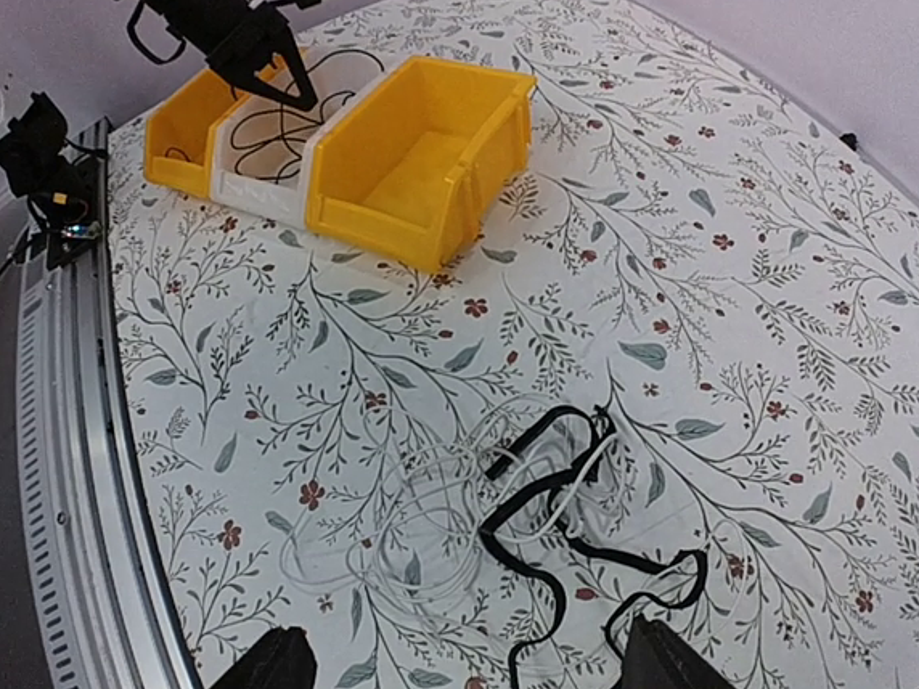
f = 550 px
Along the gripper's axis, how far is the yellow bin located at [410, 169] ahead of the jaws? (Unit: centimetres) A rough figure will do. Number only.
43

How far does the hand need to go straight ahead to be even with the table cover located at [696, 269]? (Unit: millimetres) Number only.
309

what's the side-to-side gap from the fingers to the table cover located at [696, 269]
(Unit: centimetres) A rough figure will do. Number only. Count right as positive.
+18

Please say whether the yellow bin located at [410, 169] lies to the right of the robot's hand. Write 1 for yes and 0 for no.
0

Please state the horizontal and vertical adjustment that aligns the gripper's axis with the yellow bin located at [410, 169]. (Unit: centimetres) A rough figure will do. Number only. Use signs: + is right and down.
-4, -5

